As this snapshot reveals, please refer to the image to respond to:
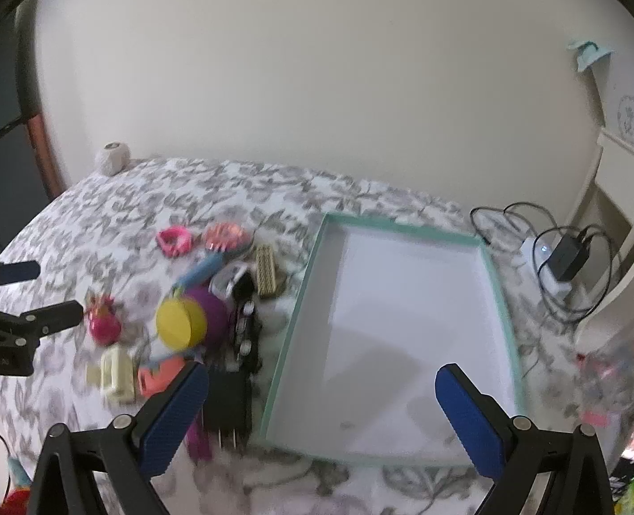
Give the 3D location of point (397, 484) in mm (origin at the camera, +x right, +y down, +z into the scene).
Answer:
(65, 178, 154)

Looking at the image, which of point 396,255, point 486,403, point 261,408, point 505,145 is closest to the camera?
point 486,403

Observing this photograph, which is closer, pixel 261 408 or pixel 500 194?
pixel 261 408

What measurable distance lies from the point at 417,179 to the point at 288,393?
18.46 inches

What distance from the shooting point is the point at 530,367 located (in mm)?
223

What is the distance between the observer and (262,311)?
28.4 cm

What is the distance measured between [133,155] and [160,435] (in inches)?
38.48

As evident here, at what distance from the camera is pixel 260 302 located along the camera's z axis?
0.293 metres

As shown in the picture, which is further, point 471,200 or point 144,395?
point 471,200

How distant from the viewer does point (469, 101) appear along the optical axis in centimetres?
38.6

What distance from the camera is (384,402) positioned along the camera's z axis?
209mm

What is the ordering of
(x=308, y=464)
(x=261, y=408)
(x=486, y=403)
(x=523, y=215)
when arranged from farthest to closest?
(x=523, y=215), (x=261, y=408), (x=308, y=464), (x=486, y=403)

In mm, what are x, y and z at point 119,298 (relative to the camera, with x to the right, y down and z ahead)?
(-259, 47, 288)

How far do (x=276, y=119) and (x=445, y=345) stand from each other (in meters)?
0.532

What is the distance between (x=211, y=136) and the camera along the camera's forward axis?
2.013ft

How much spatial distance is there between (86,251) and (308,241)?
15.64 inches

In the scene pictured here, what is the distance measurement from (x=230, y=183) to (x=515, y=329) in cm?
53.2

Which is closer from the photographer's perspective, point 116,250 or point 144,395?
point 144,395

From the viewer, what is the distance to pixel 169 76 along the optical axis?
1.735 ft

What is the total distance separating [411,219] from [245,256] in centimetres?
25.6

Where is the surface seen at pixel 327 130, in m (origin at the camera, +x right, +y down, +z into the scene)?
(0.020, -0.261, 0.518)

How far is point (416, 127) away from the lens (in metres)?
0.456

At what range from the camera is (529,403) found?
0.192 metres
